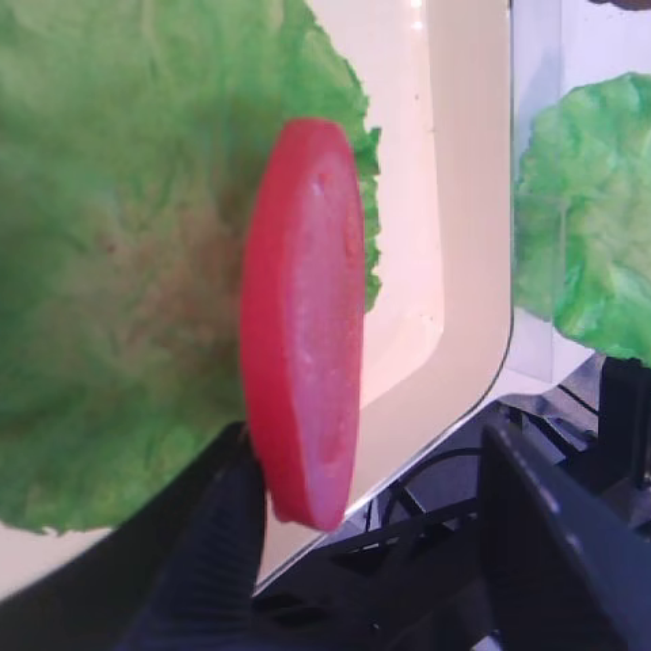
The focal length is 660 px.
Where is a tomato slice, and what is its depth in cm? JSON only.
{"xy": [303, 319], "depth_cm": 10.4}
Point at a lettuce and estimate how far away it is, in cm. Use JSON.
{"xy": [84, 244], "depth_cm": 12.6}
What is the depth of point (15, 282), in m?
0.119
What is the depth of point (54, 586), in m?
0.069
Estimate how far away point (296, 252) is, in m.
0.101
